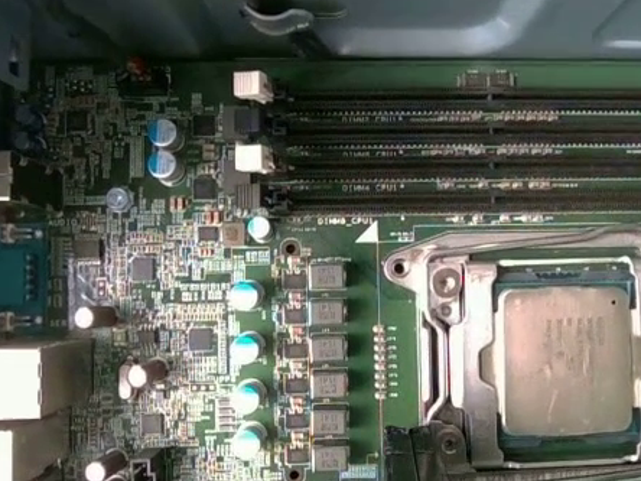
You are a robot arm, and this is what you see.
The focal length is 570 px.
[request] Check whether the width of the cpu is under 60 mm.
[reply] Yes
[request] What's the range from the camera to the green motherboard, in mm?
[reply] 170 mm
[request] Give me the depth of the cpu. (in mm)
[reply] 166 mm
